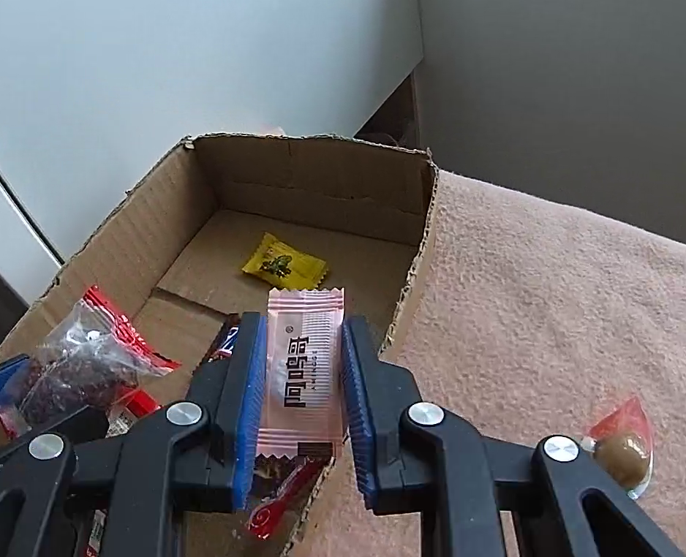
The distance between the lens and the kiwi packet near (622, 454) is 155 mm.
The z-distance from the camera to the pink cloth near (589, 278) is 227 mm.
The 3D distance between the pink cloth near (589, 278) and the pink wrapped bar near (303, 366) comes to 184 mm.
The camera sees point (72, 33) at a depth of 217 mm.
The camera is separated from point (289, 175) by 263 mm.
